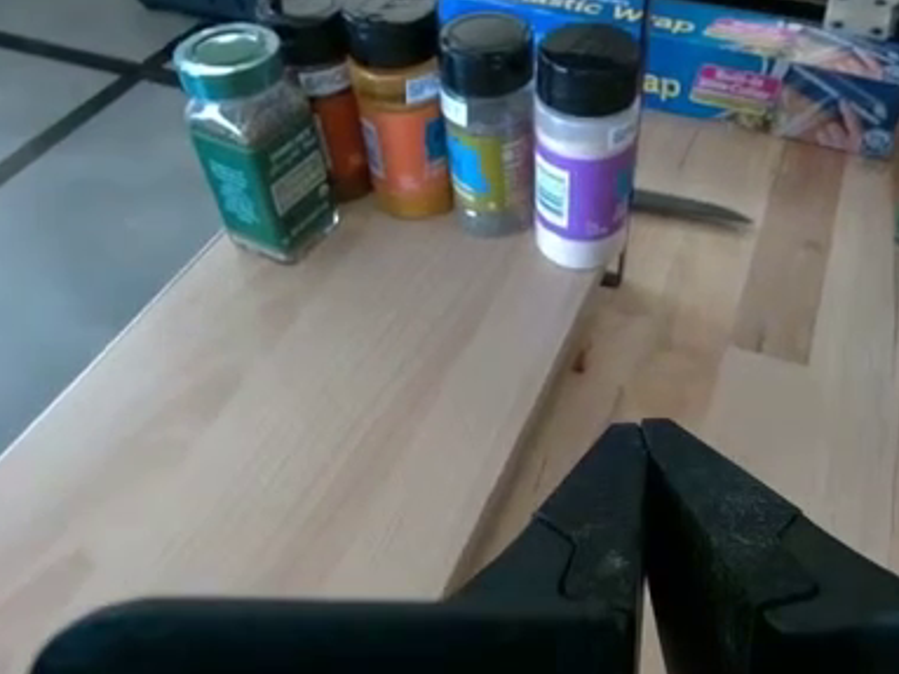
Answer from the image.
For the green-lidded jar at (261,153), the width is 5 centimetres.
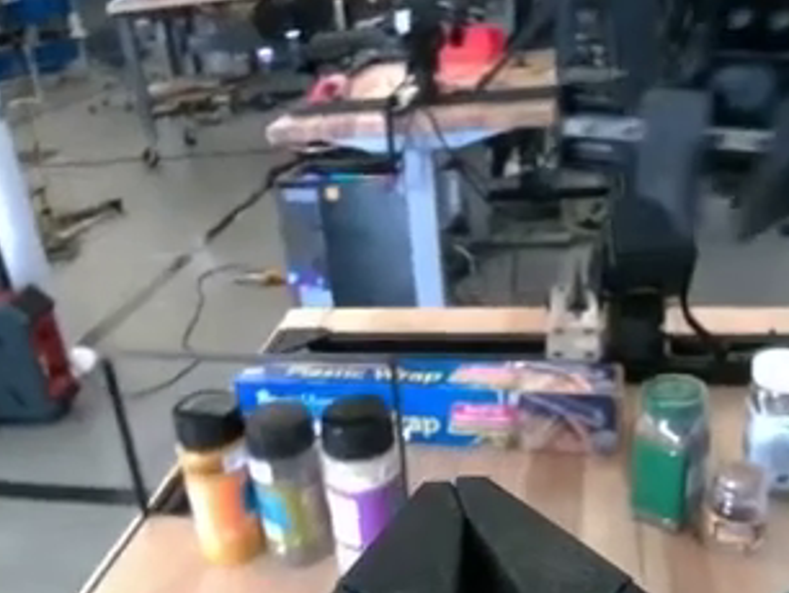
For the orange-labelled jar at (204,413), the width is 4 centimetres.
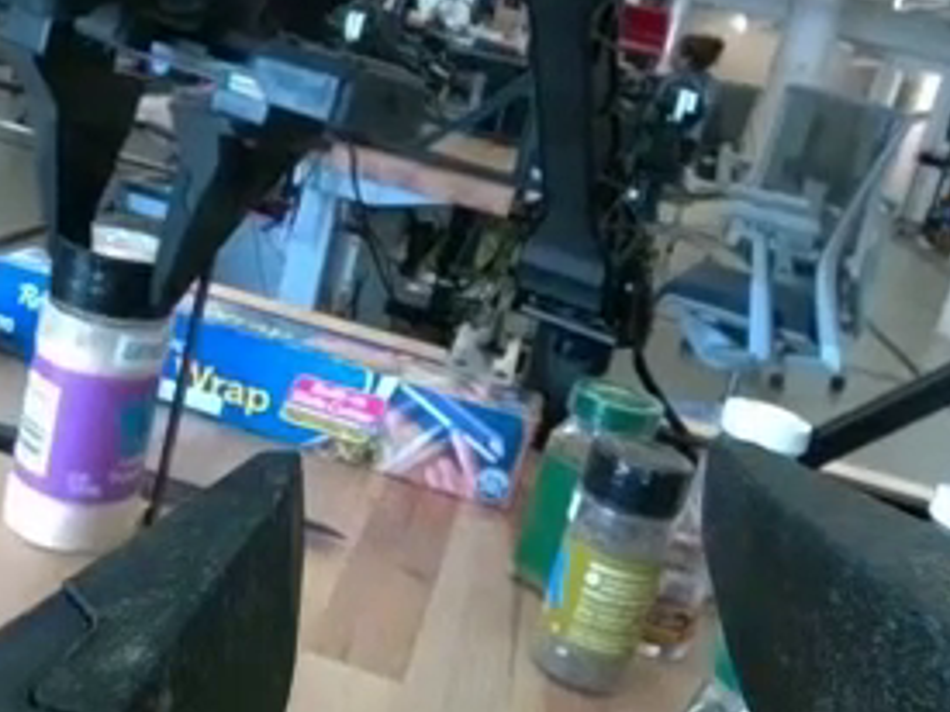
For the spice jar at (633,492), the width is 4 centimetres.
